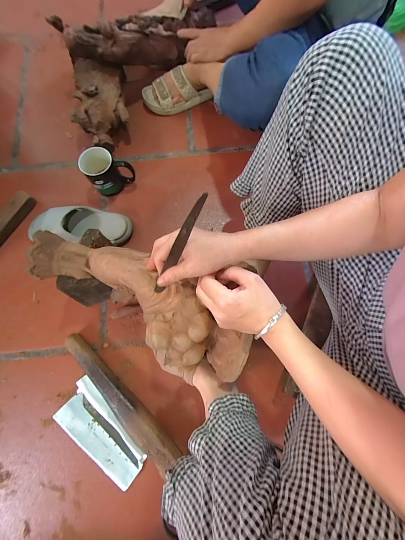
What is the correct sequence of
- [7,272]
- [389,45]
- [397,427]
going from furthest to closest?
[7,272]
[389,45]
[397,427]

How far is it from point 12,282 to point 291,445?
0.689 metres

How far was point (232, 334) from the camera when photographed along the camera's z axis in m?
0.356

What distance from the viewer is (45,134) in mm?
691

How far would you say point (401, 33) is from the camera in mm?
805

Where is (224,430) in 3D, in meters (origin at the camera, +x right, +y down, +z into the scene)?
(0.032, 0.238, 0.350)

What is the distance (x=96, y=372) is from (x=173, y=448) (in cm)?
22.7

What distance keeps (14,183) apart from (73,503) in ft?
2.600

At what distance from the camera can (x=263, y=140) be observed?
1.360 feet

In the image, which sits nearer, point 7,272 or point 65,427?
point 65,427

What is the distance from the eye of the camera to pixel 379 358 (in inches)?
12.25

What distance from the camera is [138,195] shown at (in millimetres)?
647

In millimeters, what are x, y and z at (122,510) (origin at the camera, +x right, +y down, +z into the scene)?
(-167, 501, 490)

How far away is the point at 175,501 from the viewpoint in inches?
12.82

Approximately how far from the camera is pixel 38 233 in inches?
16.10

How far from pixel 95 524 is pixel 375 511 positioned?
1.820 feet

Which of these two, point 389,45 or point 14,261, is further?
point 14,261

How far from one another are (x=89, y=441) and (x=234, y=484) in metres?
0.371

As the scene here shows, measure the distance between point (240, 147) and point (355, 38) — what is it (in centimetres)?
42.5

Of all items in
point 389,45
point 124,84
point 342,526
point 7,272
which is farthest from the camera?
point 124,84

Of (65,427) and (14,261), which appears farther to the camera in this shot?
(14,261)

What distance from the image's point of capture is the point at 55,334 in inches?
22.50

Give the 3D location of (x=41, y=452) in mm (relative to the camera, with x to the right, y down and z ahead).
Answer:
(-352, 400, 515)
